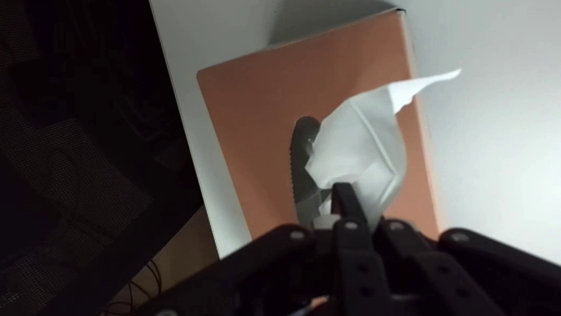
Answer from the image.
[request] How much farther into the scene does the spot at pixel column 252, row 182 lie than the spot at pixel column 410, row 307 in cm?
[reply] 14.6cm.
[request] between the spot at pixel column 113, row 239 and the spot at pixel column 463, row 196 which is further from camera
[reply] The spot at pixel column 113, row 239.
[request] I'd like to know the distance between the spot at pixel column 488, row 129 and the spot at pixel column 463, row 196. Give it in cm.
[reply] 5.9cm.
